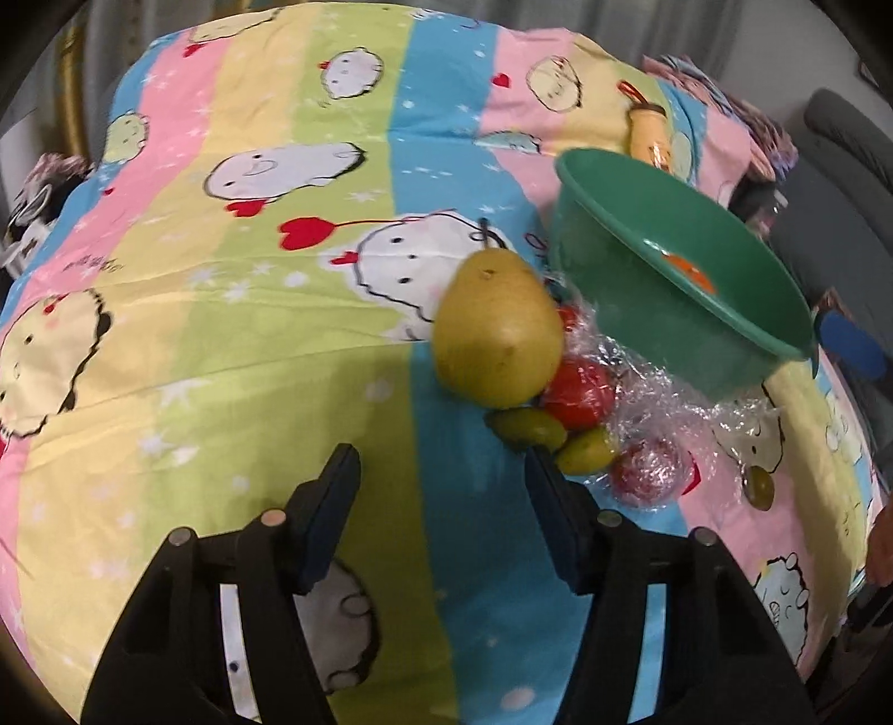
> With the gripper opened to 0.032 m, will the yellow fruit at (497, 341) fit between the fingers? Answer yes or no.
No.
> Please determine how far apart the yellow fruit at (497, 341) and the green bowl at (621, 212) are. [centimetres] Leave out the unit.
21.7
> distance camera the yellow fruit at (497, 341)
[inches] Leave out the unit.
4.5
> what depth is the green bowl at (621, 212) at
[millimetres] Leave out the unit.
241
